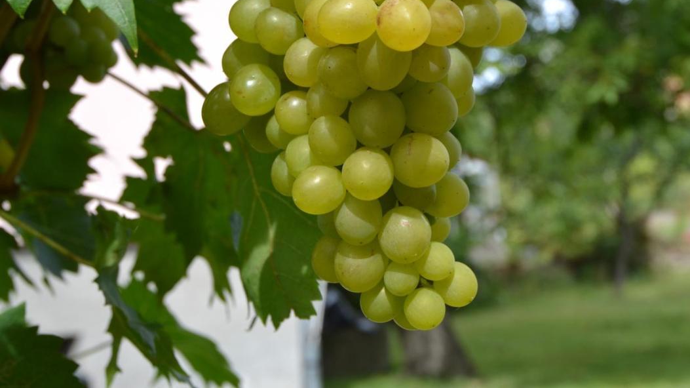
**The bunch of grapes at <371, 92> — depth? Measure in cm.**
53.7

**what is distance between the bunch of grapes at <371, 92> and the surface at <248, 190>
Measure in cm.**
13.4

**Give the 3D distance separating the grape at <404, 234> and the tree trunk at <435, 352>. Measure in cm.**
417.0

**What is the distance between the camera and the grape at <404, 234>? Measure in cm.**
53.4

**How much further from the camera does the surface at <656, 38> appear to be than the surface at <248, 190>? Measure in cm.**
277.6

